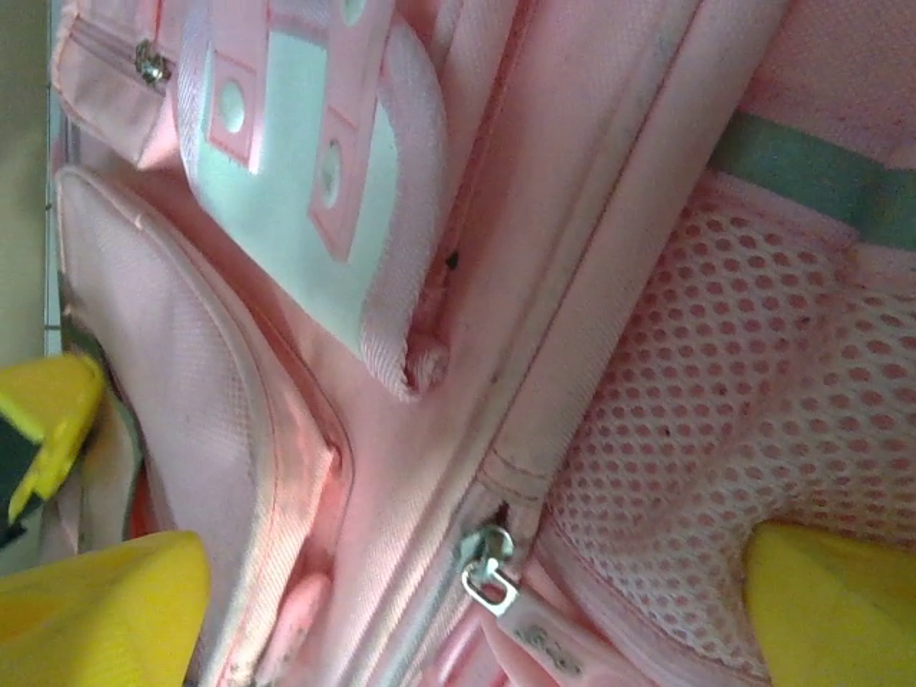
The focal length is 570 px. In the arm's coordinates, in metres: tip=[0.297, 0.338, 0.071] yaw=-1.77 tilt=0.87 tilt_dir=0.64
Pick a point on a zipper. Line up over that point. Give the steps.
Zipper: at (138, 60)
Spot straight below the gripper: (526, 538)
Offset right in the picture ≈ -0.137 m
Offset up in the picture ≈ 0.142 m
Picture right, in the arm's axes = (cos(yaw), sin(yaw)) = (cos(-1.77), sin(-1.77)) = (-0.198, -0.980)
Picture up, in the arm's axes = (-sin(yaw), cos(yaw)) = (0.980, -0.198)
Move = offset right × picture right + offset up × picture up = -0.137 × (-0.198, -0.980) + 0.142 × (0.980, -0.198) = (0.166, 0.106) m
New position = tip + move = (0.297, 0.338) + (0.166, 0.106) = (0.463, 0.444) m
Length of the move = √(0.166² + 0.106²) = 0.197 m
Lined up already (within 0.02 m)? 0.197 ≥ 0.02, so no
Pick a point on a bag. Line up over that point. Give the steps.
Bag: at (494, 537)
Spot straight below the gripper: (526, 538)
Offset right in the picture ≈ -0.006 m
Offset up in the picture ≈ 0.000 m
Picture right, in the arm's axes = (cos(yaw), sin(yaw)) = (cos(-1.77), sin(-1.77)) = (-0.198, -0.980)
Picture up, in the arm's axes = (-sin(yaw), cos(yaw)) = (0.980, -0.198)
Move = offset right × picture right + offset up × picture up = -0.006 × (-0.198, -0.980) + 0.000 × (0.980, -0.198) = (0.001, 0.006) m
New position = tip + move = (0.297, 0.338) + (0.001, 0.006) = (0.298, 0.344) m
Length of the move = √(0.001² + 0.006²) = 0.006 m
Lined up already (within 0.02 m)? 0.006 < 0.02, so yes
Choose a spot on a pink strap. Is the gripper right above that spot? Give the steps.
Pink strap: at (361, 22)
Spot straight below the gripper: (526, 538)
Offset right in the picture ≈ -0.015 m
Offset up in the picture ≈ 0.096 m
Picture right, in the arm's axes = (cos(yaw), sin(yaw)) = (cos(-1.77), sin(-1.77)) = (-0.198, -0.980)
Picture up, in the arm's axes = (-sin(yaw), cos(yaw)) = (0.980, -0.198)
Move = offset right × picture right + offset up × picture up = -0.015 × (-0.198, -0.980) + 0.096 × (0.980, -0.198) = (0.097, -0.004) m
New position = tip + move = (0.297, 0.338) + (0.097, -0.004) = (0.394, 0.334) m
Length of the move = √(0.097² + (-0.004)²) = 0.097 m
Lined up (within 0.02 m)? 0.097 ≥ 0.02, so no
